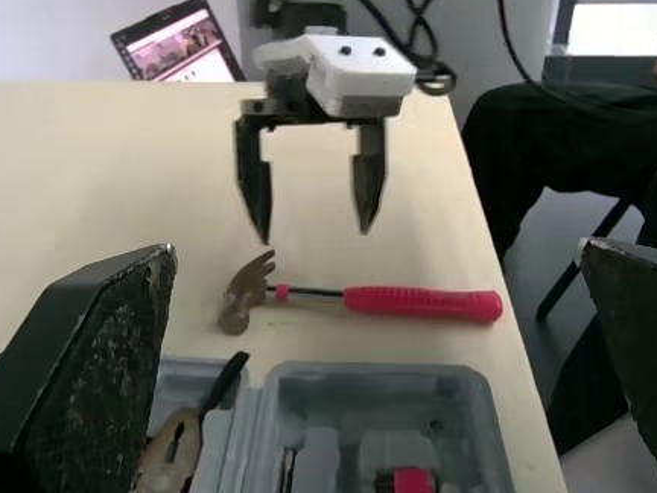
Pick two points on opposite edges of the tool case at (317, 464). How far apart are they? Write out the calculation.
Physical size ≈ 14.1 cm
Edges: (198, 464), (507, 464)
Size in pixels = 507 − 198 = 309 px
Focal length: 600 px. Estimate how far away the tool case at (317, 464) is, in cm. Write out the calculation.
Distance = focal length × physical size / size in pixels = 600 × 14.1 / 309 = 27.4 cm
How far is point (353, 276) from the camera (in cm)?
41.1
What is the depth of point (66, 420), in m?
0.06
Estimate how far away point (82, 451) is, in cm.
6.6
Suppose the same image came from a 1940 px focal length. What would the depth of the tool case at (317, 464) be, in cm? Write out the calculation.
Distance = focal length × physical size / size in pixels = 1940 × 14.1 / 309 = 88.5 cm
